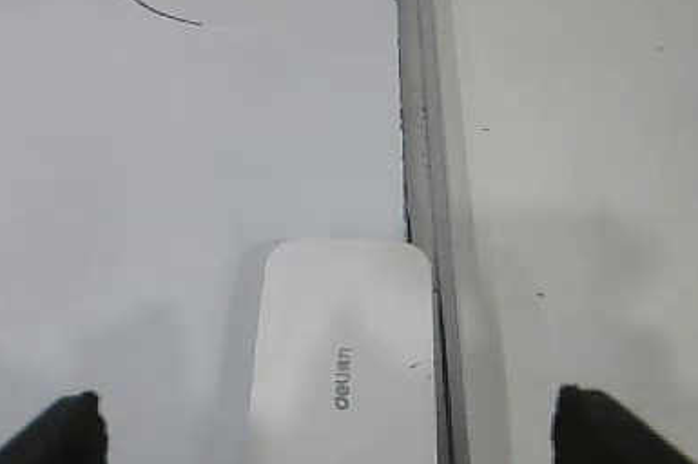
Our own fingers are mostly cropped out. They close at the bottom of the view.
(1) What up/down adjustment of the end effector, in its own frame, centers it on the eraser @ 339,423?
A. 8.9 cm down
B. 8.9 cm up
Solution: A
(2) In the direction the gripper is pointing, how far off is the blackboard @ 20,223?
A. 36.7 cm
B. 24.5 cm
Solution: B
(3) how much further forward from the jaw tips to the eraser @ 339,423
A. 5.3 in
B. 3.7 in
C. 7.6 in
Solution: A
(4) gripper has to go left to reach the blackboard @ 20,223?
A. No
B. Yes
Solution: B
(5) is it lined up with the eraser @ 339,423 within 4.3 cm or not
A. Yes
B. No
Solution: B
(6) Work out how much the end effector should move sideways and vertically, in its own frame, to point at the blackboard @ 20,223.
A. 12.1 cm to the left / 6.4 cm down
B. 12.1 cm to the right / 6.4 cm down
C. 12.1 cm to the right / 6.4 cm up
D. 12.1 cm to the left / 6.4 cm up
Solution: A
